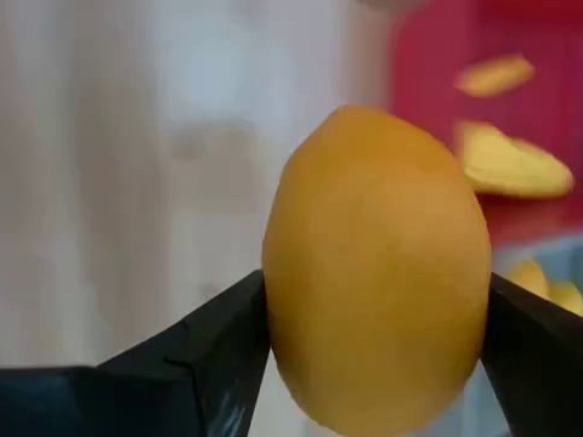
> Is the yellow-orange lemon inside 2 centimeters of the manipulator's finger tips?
no
